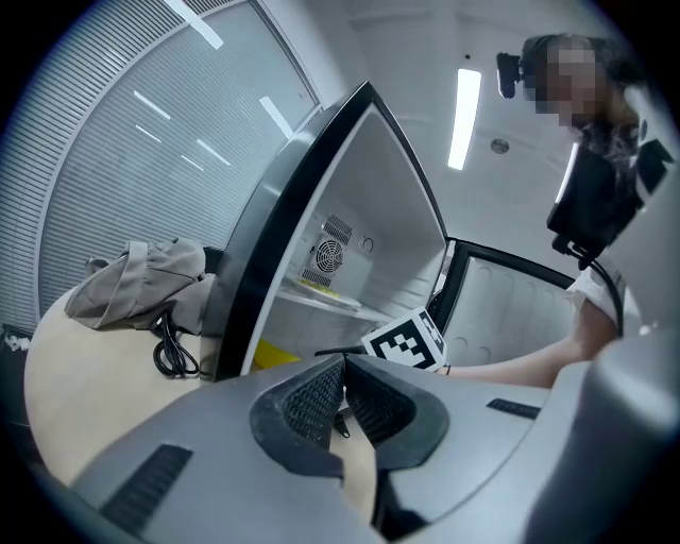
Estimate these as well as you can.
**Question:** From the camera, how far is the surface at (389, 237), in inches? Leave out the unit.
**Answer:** 18.0

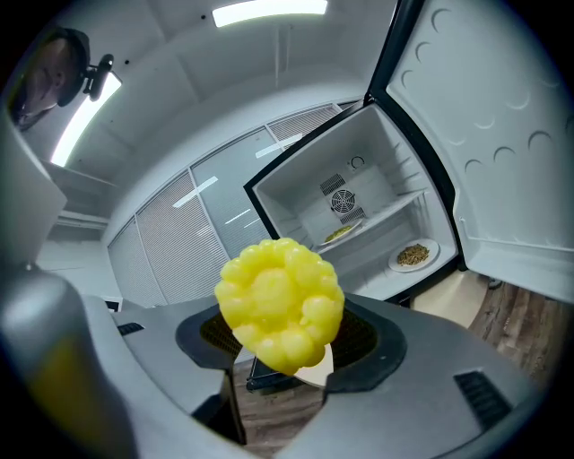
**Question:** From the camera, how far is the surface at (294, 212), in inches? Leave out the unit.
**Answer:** 19.5

